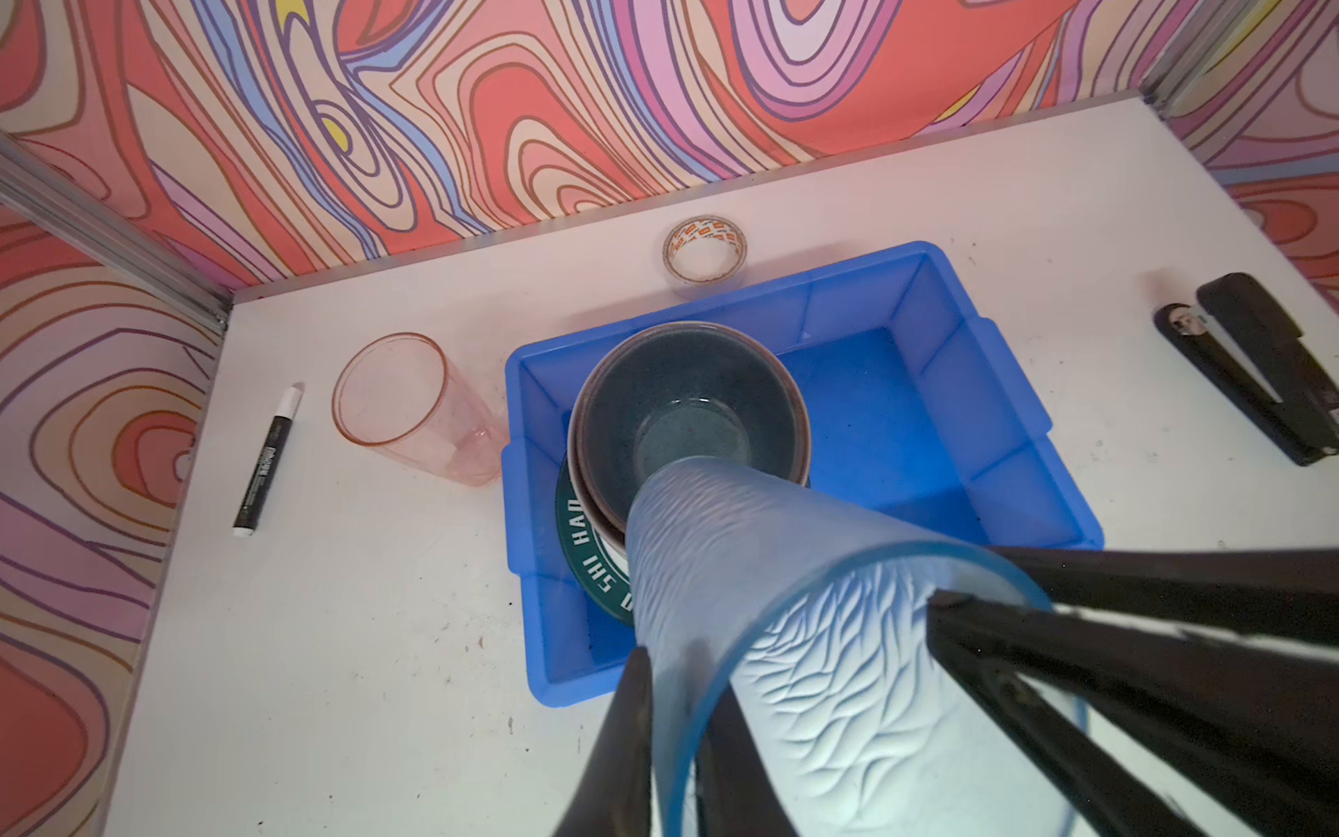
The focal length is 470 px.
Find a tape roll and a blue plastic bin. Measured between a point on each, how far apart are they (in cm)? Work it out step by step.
Tape roll: pixel (704, 242), depth ≈ 53.0 cm
Blue plastic bin: pixel (927, 413), depth ≈ 42.2 cm
Difference in the image plane ≈ 26.5 cm
Depth difference = 53.0 - 42.2 = 10.8 cm
Straight-line distance = sqrt(difference in the image plane^2 + depth difference^2) = sqrt(26.5^2 + 10.8^2) = 28.6 cm
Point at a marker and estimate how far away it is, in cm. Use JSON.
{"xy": [248, 515], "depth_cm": 44.3}
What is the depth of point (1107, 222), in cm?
48.8
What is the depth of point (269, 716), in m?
0.385
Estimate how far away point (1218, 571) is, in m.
0.077
